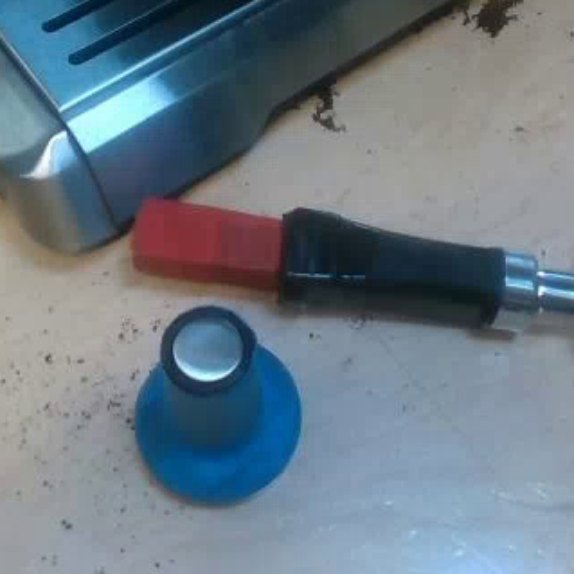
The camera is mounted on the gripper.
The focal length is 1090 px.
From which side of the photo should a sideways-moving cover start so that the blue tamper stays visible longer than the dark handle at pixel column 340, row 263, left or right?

Right.

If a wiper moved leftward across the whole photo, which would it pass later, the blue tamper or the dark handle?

The blue tamper.

